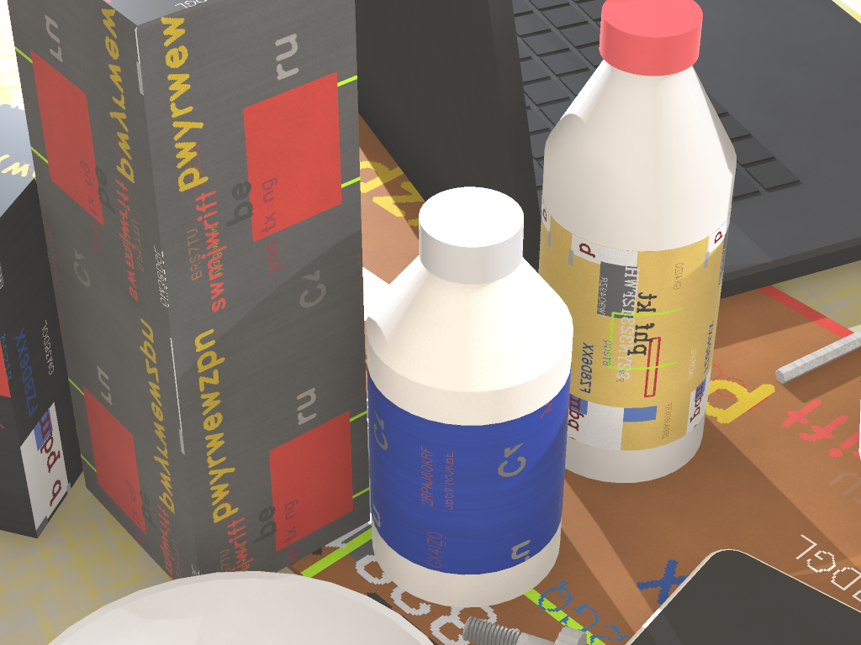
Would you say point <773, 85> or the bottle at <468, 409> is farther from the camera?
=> The farther one is point <773, 85>.
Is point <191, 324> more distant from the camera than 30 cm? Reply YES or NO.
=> YES.
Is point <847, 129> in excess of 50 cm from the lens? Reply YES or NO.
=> YES.
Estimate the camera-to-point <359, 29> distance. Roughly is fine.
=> It's 75 cm away.
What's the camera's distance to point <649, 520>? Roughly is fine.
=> Approximately 61 cm.
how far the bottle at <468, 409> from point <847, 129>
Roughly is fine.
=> About 32 cm, straight-line.
